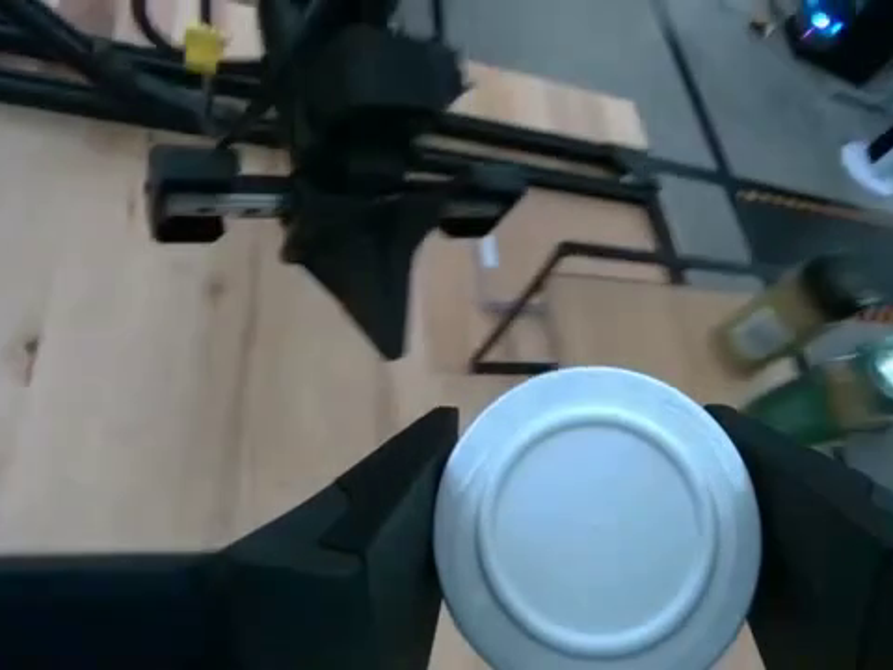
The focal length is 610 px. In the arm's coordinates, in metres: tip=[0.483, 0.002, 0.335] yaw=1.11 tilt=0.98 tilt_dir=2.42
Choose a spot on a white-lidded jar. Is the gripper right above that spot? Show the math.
White-lidded jar: at (594, 512)
Going straight down, the gripper lands at: (583, 434)
Gap right in the picture: about -0.009 m
Gap up in the picture: about -0.020 m
Picture right, in the arm's axes = (cos(yaw), sin(yaw)) = (cos(1.11), sin(1.11)) = (0.445, 0.896)
Picture up, in the arm's axes = (-sin(yaw), cos(yaw)) = (-0.896, 0.445)
Move = gap right * picture right + gap up * picture up = -0.009 * (0.445, 0.896) + (-0.020) * (-0.896, 0.445) = (0.014, -0.017) m
Target = tip + move = (0.483, 0.002) + (0.014, -0.017) = (0.497, -0.015) m
Distance to move = sqrt(0.014^2 + (-0.017)^2) = 0.022 m
Lined up (within 0.02 m)? 0.022 >= 0.02, so no
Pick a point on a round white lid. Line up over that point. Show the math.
Round white lid: at (594, 447)
Going straight down, the gripper lands at: (583, 434)
Gap right in the picture: about -0.009 m
Gap up in the picture: about -0.012 m
Picture right, in the arm's axes = (cos(yaw), sin(yaw)) = (cos(1.11), sin(1.11)) = (0.445, 0.896)
Picture up, in the arm's axes = (-sin(yaw), cos(yaw)) = (-0.896, 0.445)
Move = gap right * picture right + gap up * picture up = -0.009 * (0.445, 0.896) + (-0.012) * (-0.896, 0.445) = (0.007, -0.013) m
Target = tip + move = (0.483, 0.002) + (0.007, -0.013) = (0.490, -0.011) m
Distance to move = sqrt(0.007^2 + (-0.013)^2) = 0.015 m
Lined up before the move (within 0.02 m)? 0.015 < 0.02, so yes
